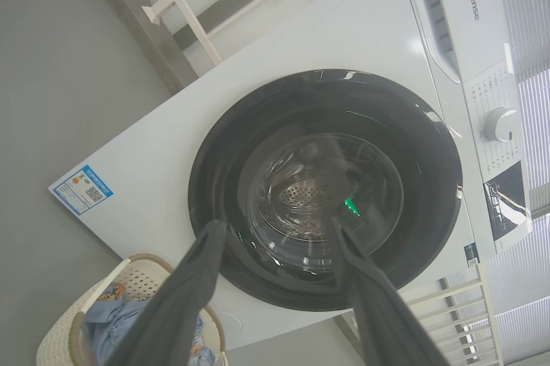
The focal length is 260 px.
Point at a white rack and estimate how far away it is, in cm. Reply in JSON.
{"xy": [466, 322], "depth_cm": 146.9}
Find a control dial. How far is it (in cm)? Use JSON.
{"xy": [500, 124], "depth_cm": 38.0}
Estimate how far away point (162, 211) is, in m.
0.476
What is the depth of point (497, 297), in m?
1.368
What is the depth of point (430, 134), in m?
0.374
